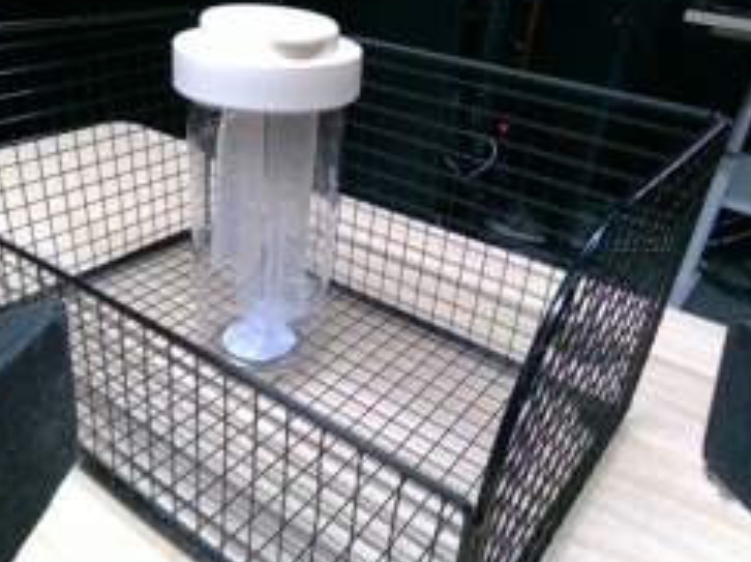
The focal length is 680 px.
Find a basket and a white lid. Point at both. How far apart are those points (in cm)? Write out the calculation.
Basket: pixel (476, 430), depth ≈ 34.7 cm
White lid: pixel (265, 57), depth ≈ 27.3 cm
Offset across the image ≈ 19.7 cm
Depth offset = 34.7 − 27.3 = 7.4 cm
Straight-line distance = √(offset across the image² + depth offset²) = √(19.7² + 7.4²) = 21.0 cm
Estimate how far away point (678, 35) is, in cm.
155.5
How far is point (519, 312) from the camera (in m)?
0.446
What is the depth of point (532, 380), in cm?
16.4
